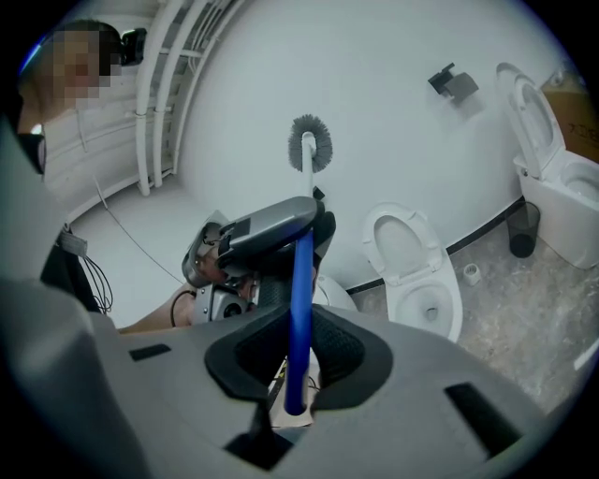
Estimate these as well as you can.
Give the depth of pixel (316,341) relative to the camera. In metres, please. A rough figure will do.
Approximately 0.09 metres.
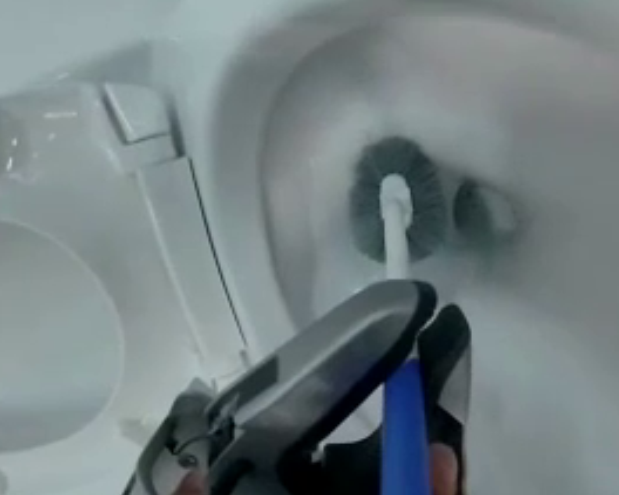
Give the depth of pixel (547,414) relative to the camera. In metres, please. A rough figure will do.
Approximately 0.20 metres.
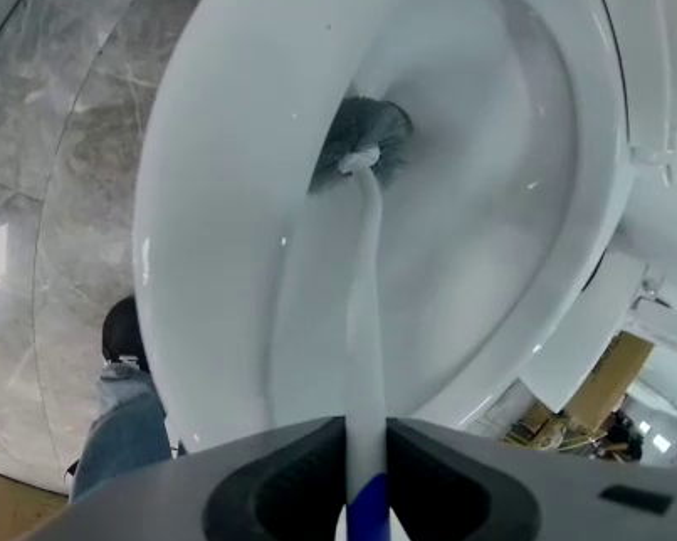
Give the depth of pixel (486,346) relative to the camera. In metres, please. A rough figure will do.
Approximately 0.24 metres.
